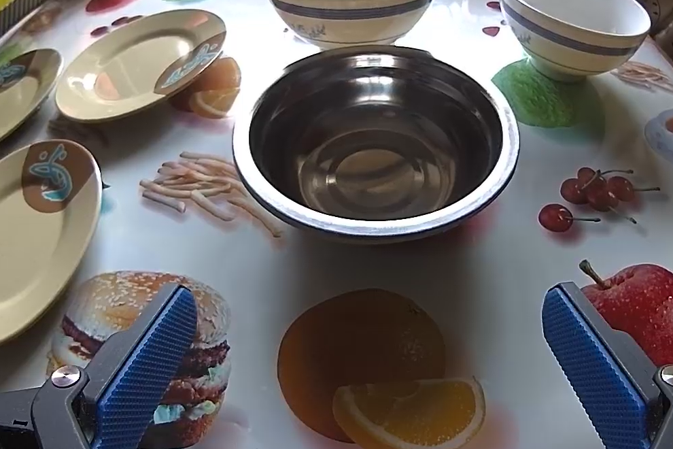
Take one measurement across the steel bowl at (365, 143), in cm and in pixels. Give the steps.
Physical size ≈ 12.5 cm
Edges: (233, 144), (518, 144)
Size in the image = 518 − 233 = 285 px
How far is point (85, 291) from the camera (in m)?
0.164
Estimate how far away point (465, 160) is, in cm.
20.3
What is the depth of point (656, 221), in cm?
18.7
